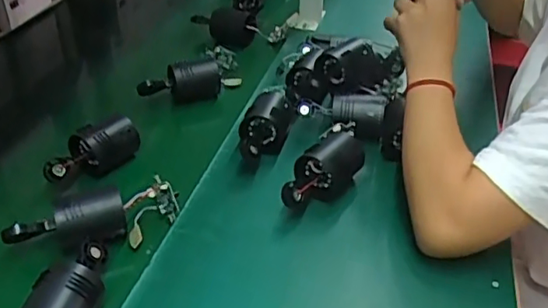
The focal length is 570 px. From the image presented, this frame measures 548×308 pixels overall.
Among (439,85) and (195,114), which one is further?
(195,114)

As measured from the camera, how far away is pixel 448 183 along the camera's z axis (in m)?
0.549

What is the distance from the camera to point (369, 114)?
73.8 centimetres

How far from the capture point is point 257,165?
70.2cm

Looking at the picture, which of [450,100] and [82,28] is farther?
[82,28]

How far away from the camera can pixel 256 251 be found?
569mm

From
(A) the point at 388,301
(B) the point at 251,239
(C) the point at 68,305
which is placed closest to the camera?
(C) the point at 68,305

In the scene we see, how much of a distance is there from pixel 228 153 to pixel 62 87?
63.3 cm

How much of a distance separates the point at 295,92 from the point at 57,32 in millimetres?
695

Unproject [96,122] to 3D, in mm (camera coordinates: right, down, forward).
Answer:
(-421, -75, 1360)

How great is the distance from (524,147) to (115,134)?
47.2 centimetres

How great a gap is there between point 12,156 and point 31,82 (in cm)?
16.5

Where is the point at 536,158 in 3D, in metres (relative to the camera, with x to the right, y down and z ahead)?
(0.238, 0.004, 0.519)

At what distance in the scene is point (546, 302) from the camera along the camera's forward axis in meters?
0.712

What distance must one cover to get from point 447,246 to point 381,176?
0.153m

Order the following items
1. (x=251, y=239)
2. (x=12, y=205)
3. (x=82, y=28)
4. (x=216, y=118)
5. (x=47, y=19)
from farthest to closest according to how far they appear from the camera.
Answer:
(x=82, y=28)
(x=47, y=19)
(x=12, y=205)
(x=216, y=118)
(x=251, y=239)

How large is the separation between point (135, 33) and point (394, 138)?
111.6cm

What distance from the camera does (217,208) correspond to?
24.91 inches

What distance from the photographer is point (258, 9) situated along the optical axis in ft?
3.901

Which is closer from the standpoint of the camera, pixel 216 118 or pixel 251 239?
pixel 251 239

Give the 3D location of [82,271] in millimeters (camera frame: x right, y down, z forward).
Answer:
(-166, 102, 495)

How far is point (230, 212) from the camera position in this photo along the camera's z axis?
62.3 cm

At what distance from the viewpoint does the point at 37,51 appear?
1167mm
